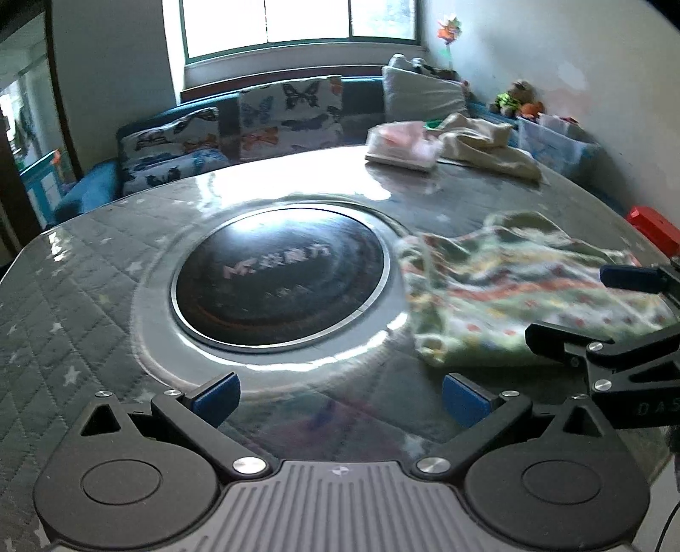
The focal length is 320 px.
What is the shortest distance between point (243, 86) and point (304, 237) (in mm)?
2046

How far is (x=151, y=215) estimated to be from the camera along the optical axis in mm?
438

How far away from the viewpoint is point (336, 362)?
0.762 ft

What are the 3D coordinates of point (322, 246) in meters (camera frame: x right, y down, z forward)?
(-0.021, -0.058, 0.347)

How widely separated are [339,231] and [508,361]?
0.787 feet

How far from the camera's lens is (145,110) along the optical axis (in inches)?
55.95

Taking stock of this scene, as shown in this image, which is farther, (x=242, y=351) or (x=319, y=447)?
(x=242, y=351)

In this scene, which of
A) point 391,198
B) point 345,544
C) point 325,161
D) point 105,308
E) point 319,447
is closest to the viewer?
point 345,544

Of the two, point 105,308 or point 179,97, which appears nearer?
point 105,308

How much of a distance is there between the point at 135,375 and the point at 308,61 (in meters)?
2.66

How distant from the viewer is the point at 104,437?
5.8 cm

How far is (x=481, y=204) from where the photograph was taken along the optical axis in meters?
0.41

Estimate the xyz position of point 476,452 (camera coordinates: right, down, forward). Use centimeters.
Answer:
(3.2, 3.6, 6.4)

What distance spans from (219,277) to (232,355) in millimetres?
108

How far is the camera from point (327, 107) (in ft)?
5.29

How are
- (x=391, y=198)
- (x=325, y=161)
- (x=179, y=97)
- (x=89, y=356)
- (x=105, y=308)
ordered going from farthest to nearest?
(x=179, y=97) > (x=325, y=161) > (x=391, y=198) > (x=105, y=308) > (x=89, y=356)

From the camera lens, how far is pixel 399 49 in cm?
212.8

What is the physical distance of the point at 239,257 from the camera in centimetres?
33.8

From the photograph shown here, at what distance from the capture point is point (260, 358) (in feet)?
0.79

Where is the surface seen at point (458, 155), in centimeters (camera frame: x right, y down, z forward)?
(22.0, -27.1, 52.5)

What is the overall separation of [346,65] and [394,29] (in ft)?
2.86

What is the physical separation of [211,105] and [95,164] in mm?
887

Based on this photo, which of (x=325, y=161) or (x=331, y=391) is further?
(x=325, y=161)
